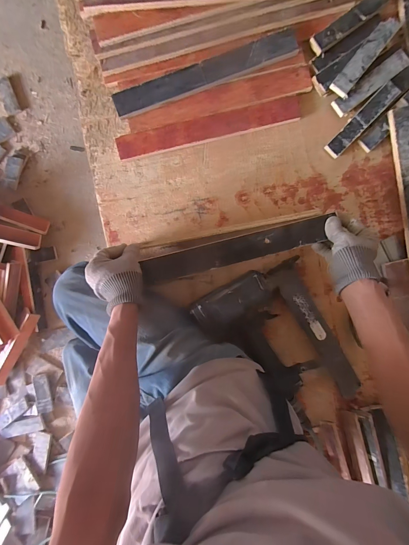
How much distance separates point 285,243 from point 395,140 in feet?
0.98

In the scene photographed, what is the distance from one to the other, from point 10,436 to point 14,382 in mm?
241

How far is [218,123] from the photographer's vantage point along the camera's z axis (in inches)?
20.84

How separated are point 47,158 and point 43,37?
0.50 m

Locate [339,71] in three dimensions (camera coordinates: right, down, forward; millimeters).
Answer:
(256, -382, 498)

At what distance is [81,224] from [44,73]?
26.16 inches

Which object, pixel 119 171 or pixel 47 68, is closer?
pixel 119 171

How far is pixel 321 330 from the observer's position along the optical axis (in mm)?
528

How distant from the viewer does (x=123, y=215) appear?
555 millimetres

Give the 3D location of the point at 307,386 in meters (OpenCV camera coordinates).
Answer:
(0.228, 0.254, 0.581)

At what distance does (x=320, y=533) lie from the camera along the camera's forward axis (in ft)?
0.64

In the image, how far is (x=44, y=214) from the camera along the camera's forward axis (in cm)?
116.9

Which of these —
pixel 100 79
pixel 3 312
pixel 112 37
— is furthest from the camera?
pixel 3 312

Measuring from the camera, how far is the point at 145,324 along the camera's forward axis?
1.580 feet

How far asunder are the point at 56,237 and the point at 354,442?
128.4 cm

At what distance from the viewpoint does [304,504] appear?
8.69 inches

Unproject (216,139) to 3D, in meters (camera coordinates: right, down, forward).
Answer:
(0.025, -0.274, 0.536)

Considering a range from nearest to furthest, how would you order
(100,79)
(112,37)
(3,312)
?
1. (112,37)
2. (100,79)
3. (3,312)

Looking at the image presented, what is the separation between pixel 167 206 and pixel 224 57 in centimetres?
30.2

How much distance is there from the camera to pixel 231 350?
1.604 feet

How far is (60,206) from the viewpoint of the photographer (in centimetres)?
117.6

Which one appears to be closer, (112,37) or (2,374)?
(112,37)

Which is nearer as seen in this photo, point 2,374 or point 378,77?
point 378,77
